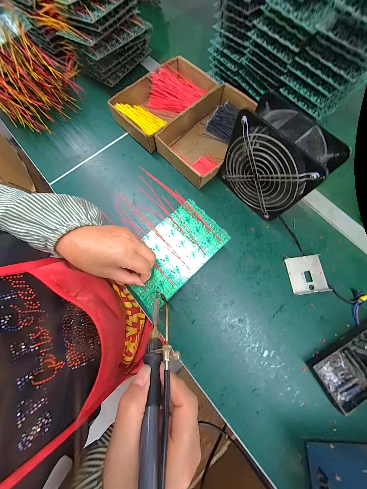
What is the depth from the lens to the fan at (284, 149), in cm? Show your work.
Edge pixels: (238, 112), (321, 183)
Physical size parallel to the image plane ≈ 19.4 cm
Size in pixels = sqrt((321 - 238)^2 + (183 - 112)^2) = 109 px
Focal length ≈ 160 px
Depth = focal length * physical size / size in pixels = 160 * 19.4 / 109 = 28.5 cm
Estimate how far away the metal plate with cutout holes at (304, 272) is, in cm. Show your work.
Edge pixels: (301, 256), (312, 293)
Physical size parallel to the image plane ≈ 7.5 cm
Size in pixels = sqrt((312 - 301)^2 + (293 - 256)^2) = 39 px
Depth = focal length * physical size / size in pixels = 160 * 7.5 / 39 = 30.8 cm
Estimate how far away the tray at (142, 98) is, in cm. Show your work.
Edge pixels: (190, 62), (125, 131)
Physical size parallel to the image plane ≈ 23.4 cm
Size in pixels = sqrt((190 - 125)^2 + (131 - 62)^2) = 95 px
Depth = focal length * physical size / size in pixels = 160 * 23.4 / 95 = 39.4 cm
